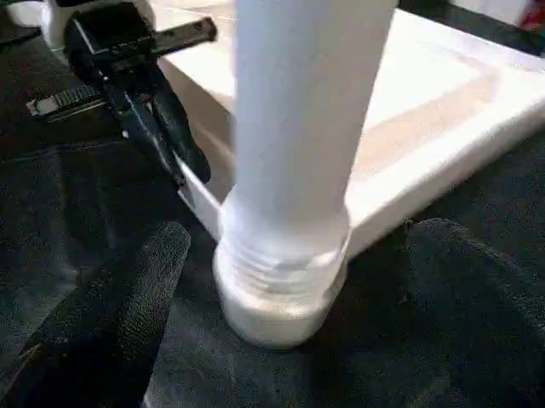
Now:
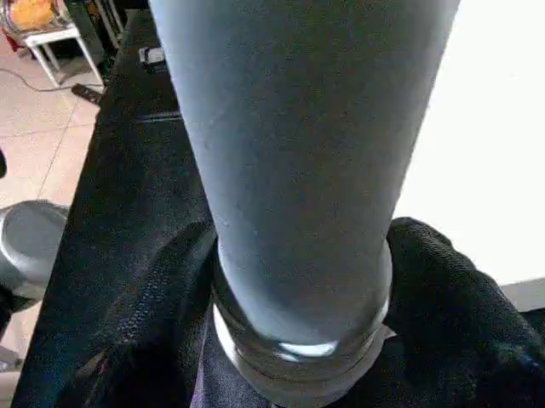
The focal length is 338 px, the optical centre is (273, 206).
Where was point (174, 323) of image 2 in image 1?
on the gripper
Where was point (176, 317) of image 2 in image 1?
on the gripper
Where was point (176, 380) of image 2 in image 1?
on the gripper
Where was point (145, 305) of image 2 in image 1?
on the gripper
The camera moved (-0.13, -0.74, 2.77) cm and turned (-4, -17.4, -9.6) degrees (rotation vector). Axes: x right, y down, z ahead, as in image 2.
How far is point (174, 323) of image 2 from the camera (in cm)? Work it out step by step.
Match in image 1: it moves with the camera, so can't triangulate
Depth by eye: about 6.7 cm
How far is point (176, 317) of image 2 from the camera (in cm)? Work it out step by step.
Match in image 1: it moves with the camera, so can't triangulate
Depth by eye: about 6.8 cm
